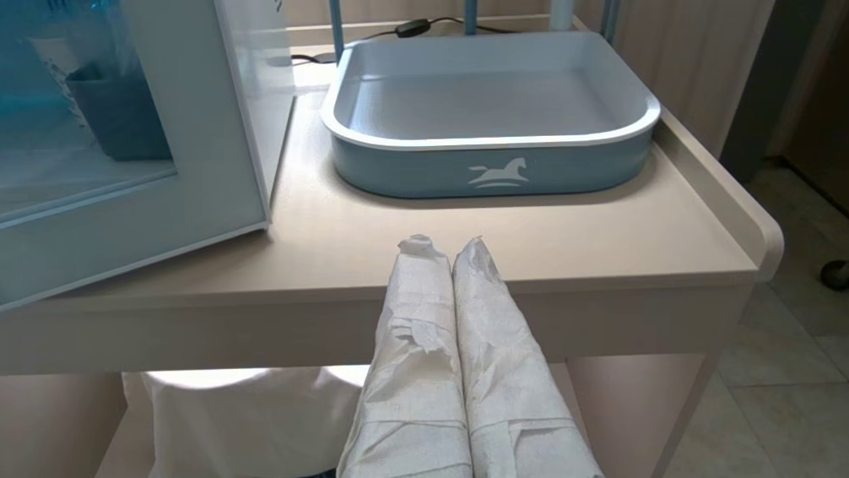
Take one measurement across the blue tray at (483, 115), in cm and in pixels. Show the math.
True size: about 34.0 cm
Edges: (322, 124), (660, 107)
Size in the image = sqrt((660 - 322)^2 + (124 - 107)^2) = 338 px
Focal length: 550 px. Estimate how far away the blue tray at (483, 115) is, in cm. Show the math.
Depth = focal length * true size / size in the image = 550 * 34.0 / 338 = 55.3 cm
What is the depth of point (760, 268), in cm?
44.2
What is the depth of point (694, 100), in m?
1.051
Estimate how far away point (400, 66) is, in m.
0.787
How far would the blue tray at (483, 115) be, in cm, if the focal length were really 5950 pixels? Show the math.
Depth = focal length * true size / size in the image = 5950 * 34.0 / 338 = 598.5 cm
